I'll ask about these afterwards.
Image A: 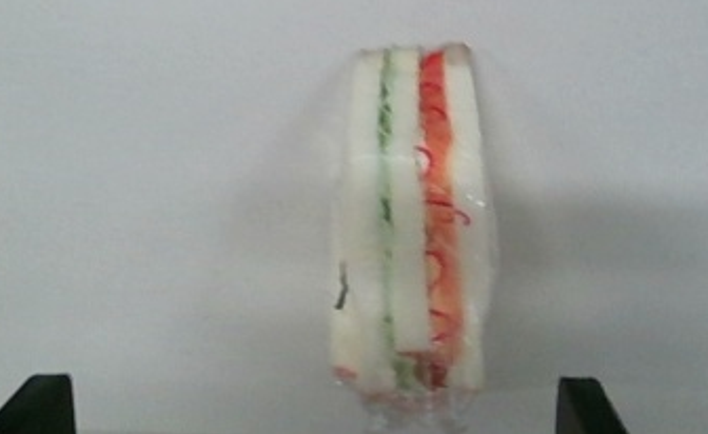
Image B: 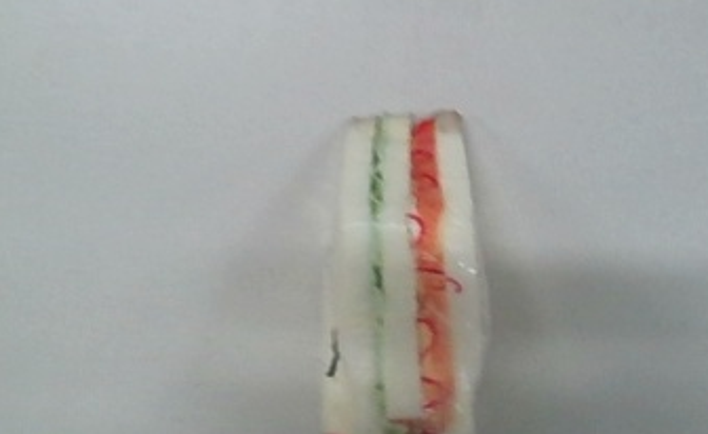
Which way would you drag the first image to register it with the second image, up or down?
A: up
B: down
B
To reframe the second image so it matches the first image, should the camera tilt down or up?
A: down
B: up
A
